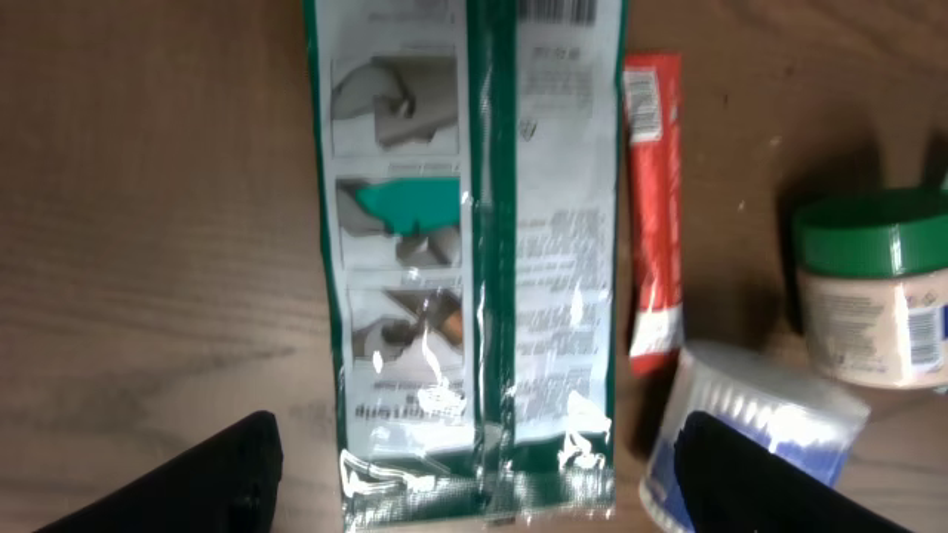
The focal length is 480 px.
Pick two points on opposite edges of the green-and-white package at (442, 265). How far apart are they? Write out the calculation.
Actual size: about 13.0 cm
Opposite edges: (326, 265), (612, 265)
Apparent size = 612 - 326 = 286 px
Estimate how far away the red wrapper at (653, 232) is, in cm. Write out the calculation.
Actual size: about 15.6 cm
Opposite edges: (651, 53), (655, 369)
Apparent size = sqrt((655 - 651)^2 + (369 - 53)^2) = 316 px
Distance = focal length * actual size / apparent size = 480 * 15.6 / 316 = 23.7 cm
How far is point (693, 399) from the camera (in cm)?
22.3
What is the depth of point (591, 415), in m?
0.25
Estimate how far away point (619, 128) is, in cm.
21.9
